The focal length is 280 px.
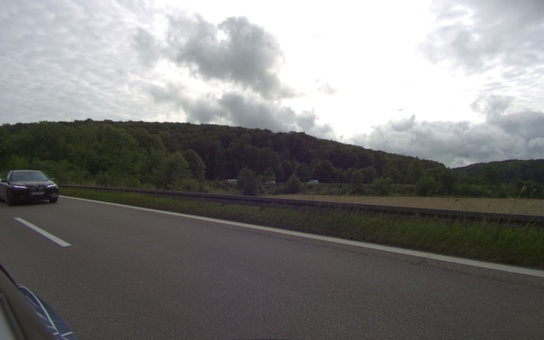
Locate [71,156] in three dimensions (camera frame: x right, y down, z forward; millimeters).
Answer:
(-50925, -3070, 73344)

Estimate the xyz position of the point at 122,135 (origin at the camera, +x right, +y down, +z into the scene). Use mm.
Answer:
(-37812, -8626, 73535)

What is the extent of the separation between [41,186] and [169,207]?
34.4ft

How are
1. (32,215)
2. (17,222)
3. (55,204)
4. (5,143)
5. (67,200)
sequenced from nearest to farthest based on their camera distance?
(17,222), (32,215), (55,204), (67,200), (5,143)

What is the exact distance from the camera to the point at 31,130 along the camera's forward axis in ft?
229

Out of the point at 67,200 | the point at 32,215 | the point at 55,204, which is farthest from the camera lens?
the point at 67,200

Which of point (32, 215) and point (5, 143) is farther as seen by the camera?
point (5, 143)

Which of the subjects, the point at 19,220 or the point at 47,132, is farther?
the point at 47,132

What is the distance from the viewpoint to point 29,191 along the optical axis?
15.8 m

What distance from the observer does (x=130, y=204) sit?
13428 mm

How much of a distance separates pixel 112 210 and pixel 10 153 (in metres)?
76.8

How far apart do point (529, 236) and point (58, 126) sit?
89.1 m

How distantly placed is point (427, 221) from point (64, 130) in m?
88.6

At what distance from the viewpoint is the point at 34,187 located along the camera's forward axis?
15.9m

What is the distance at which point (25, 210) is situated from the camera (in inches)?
473

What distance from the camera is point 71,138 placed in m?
75.0

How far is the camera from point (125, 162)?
71086 millimetres

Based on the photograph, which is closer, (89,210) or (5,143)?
(89,210)

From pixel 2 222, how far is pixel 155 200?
4.84 metres

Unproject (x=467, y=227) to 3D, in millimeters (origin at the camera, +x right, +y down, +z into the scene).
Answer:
(3624, 1036, 5130)

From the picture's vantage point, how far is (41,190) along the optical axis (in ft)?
53.0

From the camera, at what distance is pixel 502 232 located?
4.76 metres

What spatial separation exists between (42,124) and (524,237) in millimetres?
89726
